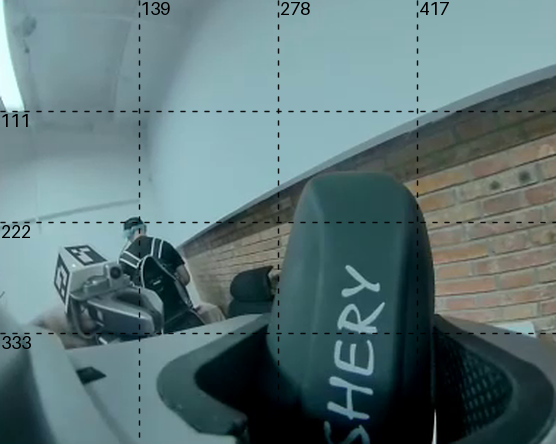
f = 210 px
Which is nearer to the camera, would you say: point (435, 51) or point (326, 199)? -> That would be point (326, 199).
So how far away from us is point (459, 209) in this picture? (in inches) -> That's 18.8 inches.
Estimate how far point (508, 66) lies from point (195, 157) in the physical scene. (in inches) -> The distance is about 64.9 inches.
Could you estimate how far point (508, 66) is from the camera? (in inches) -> Its depth is about 8.6 inches.
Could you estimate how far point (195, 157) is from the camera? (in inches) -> 59.0 inches.
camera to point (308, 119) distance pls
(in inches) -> Roughly 26.7 inches from the viewpoint.
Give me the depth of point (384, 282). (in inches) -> Roughly 2.7 inches from the viewpoint.
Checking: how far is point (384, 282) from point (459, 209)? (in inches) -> roughly 24.9 inches
